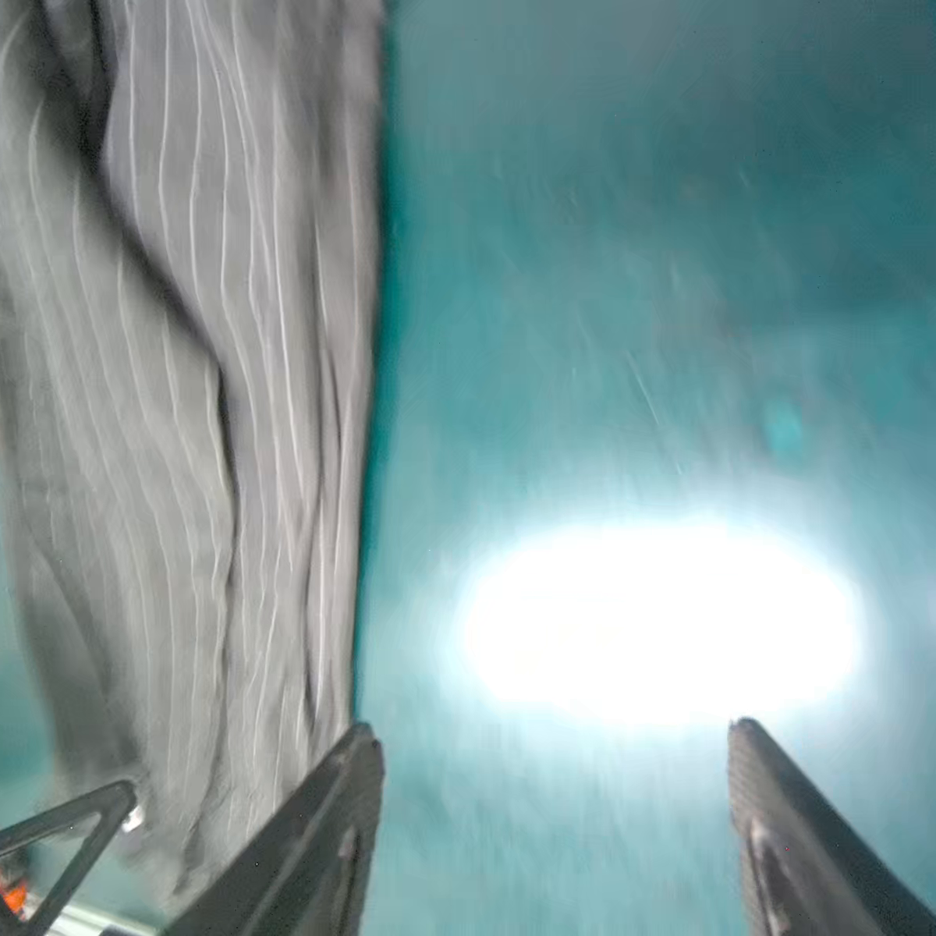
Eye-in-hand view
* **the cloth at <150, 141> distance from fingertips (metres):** 0.262
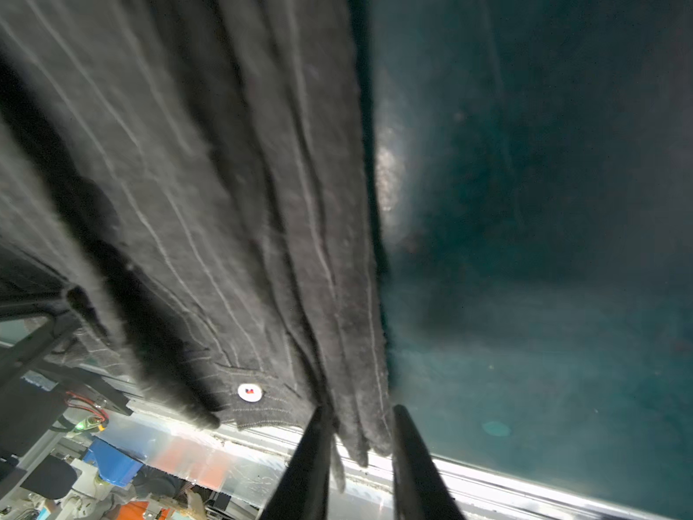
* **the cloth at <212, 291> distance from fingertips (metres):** 0.061
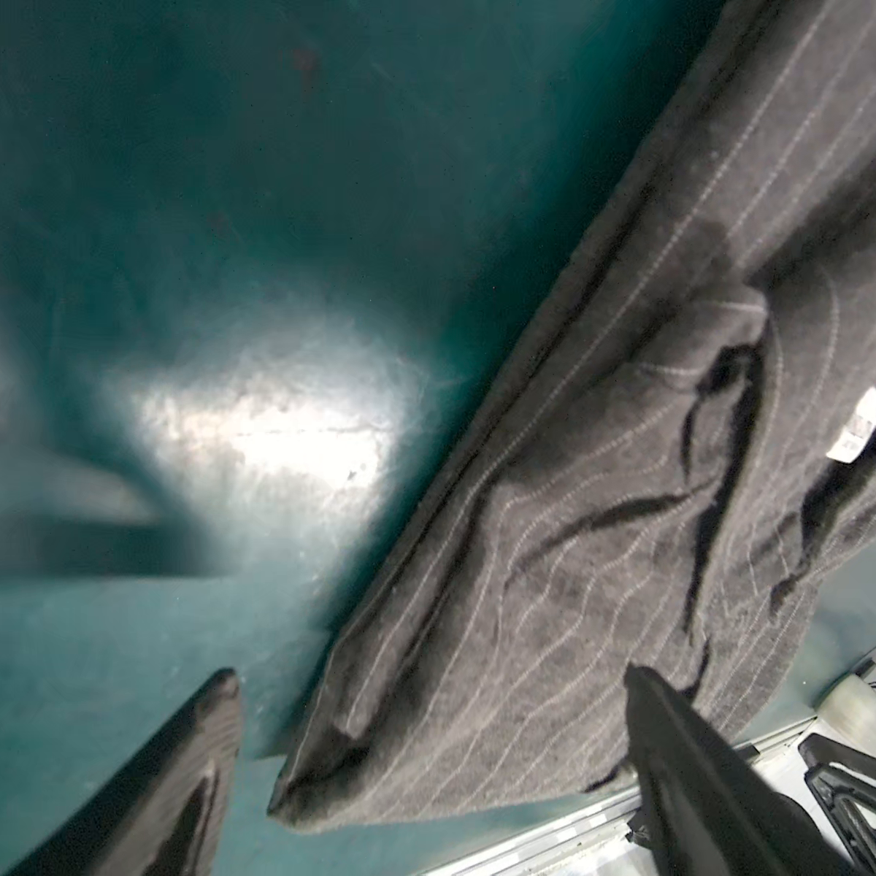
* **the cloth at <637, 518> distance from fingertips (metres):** 0.059
